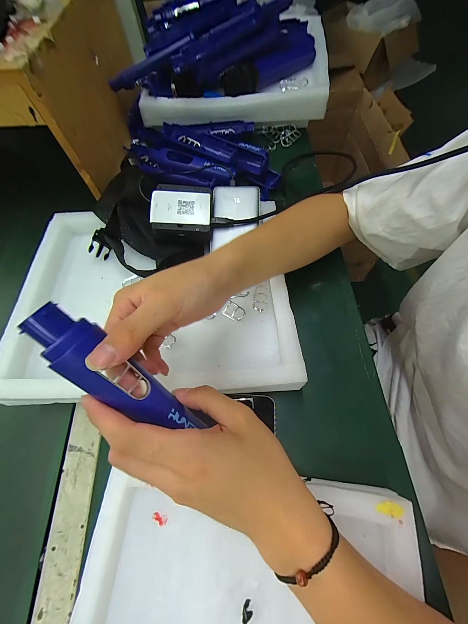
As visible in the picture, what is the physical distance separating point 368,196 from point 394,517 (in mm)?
329

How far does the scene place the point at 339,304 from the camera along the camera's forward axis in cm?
37.2

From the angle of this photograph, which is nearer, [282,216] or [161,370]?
[161,370]

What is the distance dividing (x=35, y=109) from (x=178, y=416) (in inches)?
17.16

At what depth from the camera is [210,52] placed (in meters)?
0.461

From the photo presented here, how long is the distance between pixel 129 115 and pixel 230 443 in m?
0.676

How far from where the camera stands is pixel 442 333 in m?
0.320

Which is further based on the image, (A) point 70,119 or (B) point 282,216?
(A) point 70,119

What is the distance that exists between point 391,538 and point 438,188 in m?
0.333

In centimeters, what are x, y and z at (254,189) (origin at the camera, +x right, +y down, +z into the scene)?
(3.0, -18.0, 38.0)

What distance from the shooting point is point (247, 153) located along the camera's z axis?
46.3 cm

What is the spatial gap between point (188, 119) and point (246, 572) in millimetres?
704

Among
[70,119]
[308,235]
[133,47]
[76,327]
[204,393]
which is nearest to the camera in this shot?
[76,327]

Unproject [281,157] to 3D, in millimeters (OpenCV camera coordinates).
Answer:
(99, -319, 531)

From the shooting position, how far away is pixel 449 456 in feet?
1.170

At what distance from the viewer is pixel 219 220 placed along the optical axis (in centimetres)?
36.0

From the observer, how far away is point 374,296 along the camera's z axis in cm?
59.9

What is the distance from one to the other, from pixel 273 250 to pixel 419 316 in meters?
0.231

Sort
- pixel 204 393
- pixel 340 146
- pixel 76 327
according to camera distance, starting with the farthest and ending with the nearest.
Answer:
pixel 340 146
pixel 204 393
pixel 76 327

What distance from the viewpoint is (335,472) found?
11.17 inches

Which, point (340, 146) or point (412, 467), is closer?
point (412, 467)

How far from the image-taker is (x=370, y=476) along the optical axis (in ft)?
0.900

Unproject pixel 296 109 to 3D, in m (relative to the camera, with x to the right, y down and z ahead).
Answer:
(0.119, -0.384, 0.487)
